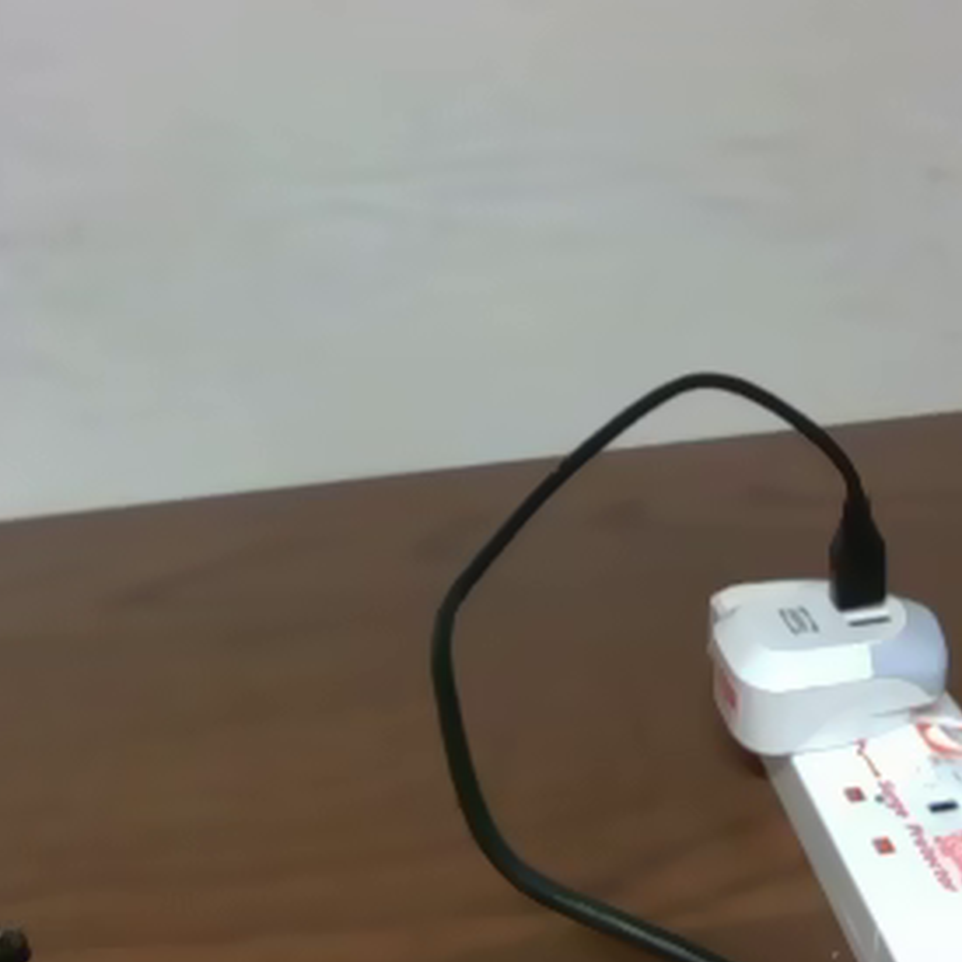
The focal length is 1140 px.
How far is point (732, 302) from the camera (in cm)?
59.2
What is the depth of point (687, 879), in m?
0.339
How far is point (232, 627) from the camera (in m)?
0.489
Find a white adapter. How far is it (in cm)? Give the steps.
Location: (827, 673)
Edges: (715, 668), (946, 668)
Size in pixels = 946 - 715 = 231 px
Physical size: about 7.0 cm
Distance = focal length * physical size / size in pixels = 1140 * 7.0 / 231 = 34.5 cm
